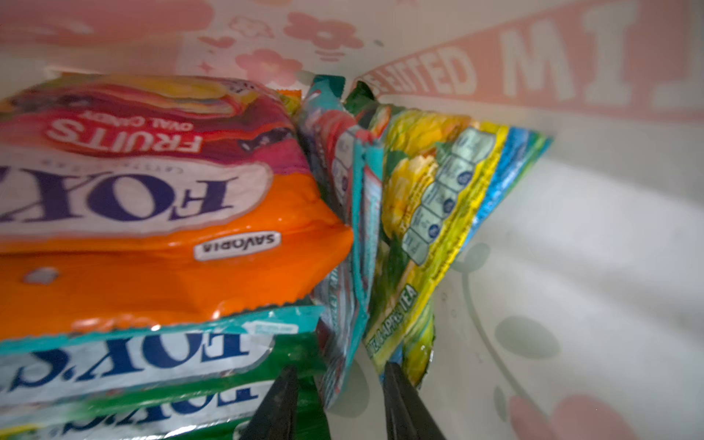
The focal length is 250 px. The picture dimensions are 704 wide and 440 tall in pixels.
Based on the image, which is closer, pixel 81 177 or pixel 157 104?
pixel 81 177

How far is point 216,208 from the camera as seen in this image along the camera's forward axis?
0.322ft

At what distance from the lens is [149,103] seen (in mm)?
111

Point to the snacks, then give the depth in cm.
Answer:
(160, 259), 9.0 cm

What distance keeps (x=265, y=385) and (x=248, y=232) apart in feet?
0.217

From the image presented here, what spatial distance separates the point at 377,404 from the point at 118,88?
225 mm

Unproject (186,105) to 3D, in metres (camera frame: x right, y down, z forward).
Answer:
(-0.072, -0.058, 0.116)

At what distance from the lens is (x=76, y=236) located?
0.084 metres

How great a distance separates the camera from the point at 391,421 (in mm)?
82

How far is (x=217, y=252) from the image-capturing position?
0.093 m

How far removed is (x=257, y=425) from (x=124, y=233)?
0.254ft

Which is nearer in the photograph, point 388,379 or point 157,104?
point 388,379

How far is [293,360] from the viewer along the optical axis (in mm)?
122

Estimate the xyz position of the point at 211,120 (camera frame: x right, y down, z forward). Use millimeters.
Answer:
(-59, -50, 113)

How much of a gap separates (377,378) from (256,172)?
151mm

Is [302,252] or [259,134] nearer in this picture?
[302,252]

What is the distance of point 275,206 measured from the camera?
9.9 centimetres

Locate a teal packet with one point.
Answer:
[341, 335]

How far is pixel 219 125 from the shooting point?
11.2 cm
